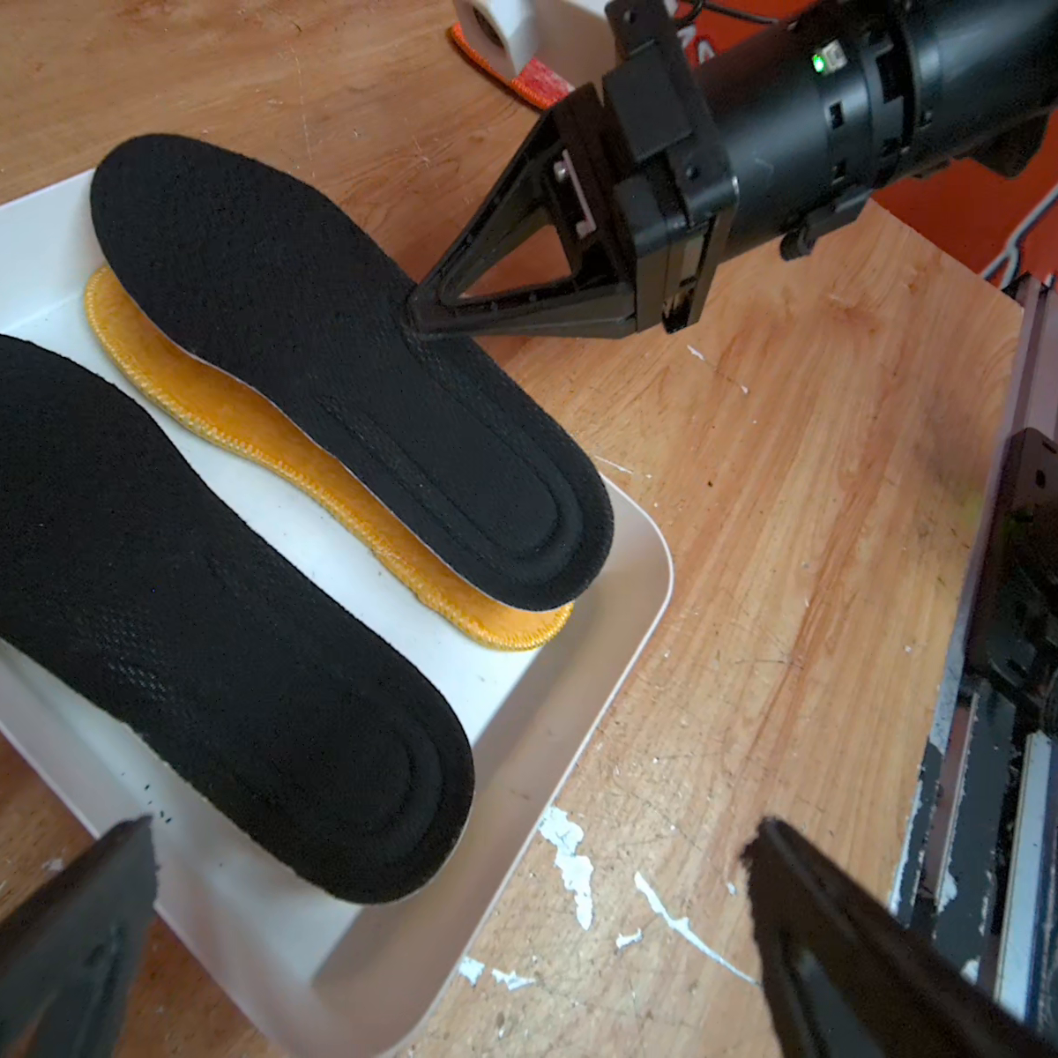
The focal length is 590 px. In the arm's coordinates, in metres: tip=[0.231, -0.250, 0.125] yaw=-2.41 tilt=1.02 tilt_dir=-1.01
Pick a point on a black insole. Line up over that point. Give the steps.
Black insole: at (60, 519)
Spot straight below the gripper: (366, 861)
Offset right in the picture ≈ -0.103 m
Offset up in the picture ≈ 0.090 m
Picture right, in the arm's axes = (cos(yaw), sin(yaw)) = (cos(-2.41), sin(-2.41)) = (-0.744, -0.668)
Picture up, in the arm's axes = (-sin(yaw), cos(yaw)) = (0.668, -0.744)
Move = offset right × picture right + offset up × picture up = -0.103 × (-0.744, -0.668) + 0.090 × (0.668, -0.744) = (0.137, 0.002) m
New position = tip + move = (0.231, -0.250) + (0.137, 0.002) = (0.368, -0.248) m
Distance to move = √(0.137² + 0.002²) = 0.137 m
Already lined up (within 0.02 m)? 0.137 ≥ 0.02, so no
